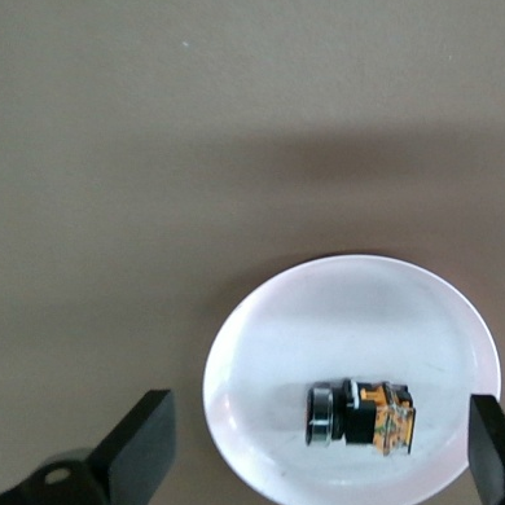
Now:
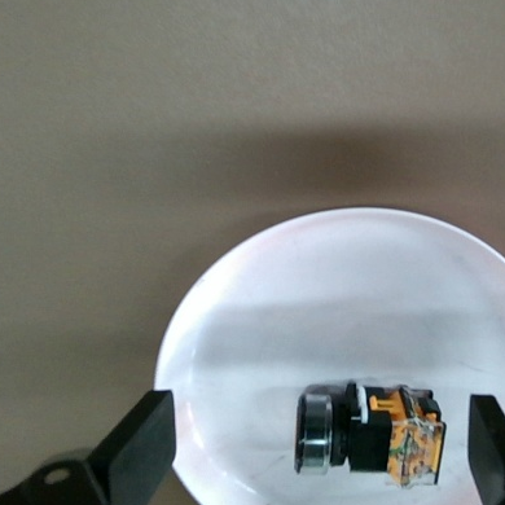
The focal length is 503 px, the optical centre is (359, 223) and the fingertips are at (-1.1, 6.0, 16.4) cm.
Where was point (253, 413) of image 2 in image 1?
[273, 403]
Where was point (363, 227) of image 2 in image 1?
[356, 266]
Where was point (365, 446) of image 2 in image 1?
[357, 425]
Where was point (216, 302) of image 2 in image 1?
[248, 321]
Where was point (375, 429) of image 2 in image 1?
[364, 413]
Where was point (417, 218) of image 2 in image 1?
[396, 261]
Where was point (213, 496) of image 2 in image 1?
[243, 466]
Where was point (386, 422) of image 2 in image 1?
[372, 408]
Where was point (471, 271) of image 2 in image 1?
[435, 298]
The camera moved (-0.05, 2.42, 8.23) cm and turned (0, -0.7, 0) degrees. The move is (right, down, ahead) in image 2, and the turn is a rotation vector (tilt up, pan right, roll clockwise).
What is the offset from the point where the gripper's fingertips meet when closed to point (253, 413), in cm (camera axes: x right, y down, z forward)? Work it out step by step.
In image 1: (273, 403)
Lens distortion: small
Corrected for the turn = (273, 403) rotated by (0, 0.7, 0) degrees = (279, 403)
Parallax in x = 279 - 253 = 26 px
Pixels from centre = 279 - 359 = -80 px
Depth = (focal length · move right - pixels from centre · move ahead) / parallax = (503 · (-0.05) - (-80) · 8.23) / 26 = (-25.15 - (-658.4)) / 26 = 633.25 / 26 = 24.4 cm
Right of the camera = (x - centre x) · depth / focal length = (253 - 359) · 24.4 / 503 = -5.1 cm
Down from the camera = (y - centre y) · depth / focal length = (413 - 223) · 24.4 / 503 = 9.2 cm
From the fingertips = (right, down, depth) - fingertips = (-5.1, 9.2, 24.4) - (-1.1, 6.0, 16.4) = (-4.0, 3.2, 8.0) cm
Between the fingers? no
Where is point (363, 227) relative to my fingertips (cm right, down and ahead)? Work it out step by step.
In image 1: (356, 266)
Lens distortion: small
Corrected for the turn = (356, 266) rotated by (0, 0.7, 0) degrees = (362, 266)
Parallax in y = 266 - 227 = 39 px
Pixels from centre = 266 - 223 = 43 px
Depth = (focal length · move down - pixels from centre · move ahead) / parallax = (503 · 2.42 - 43 · 8.23) / 39 = (1217.26 - 353.89) / 39 = 863.37 / 39 = 22.1 cm
Right of the camera = (x - centre x) · depth / focal length = (363 - 359) · 22.1 / 503 = 0.2 cm
Down from the camera = (y - centre y) · depth / focal length = (227 - 223) · 22.1 / 503 = 0.2 cm
From the fingertips = (right, down, depth) - fingertips = (0.2, 0.2, 22.1) - (-1.1, 6.0, 16.4) = (1.3, -5.8, 5.7) cm
Between the fingers? no
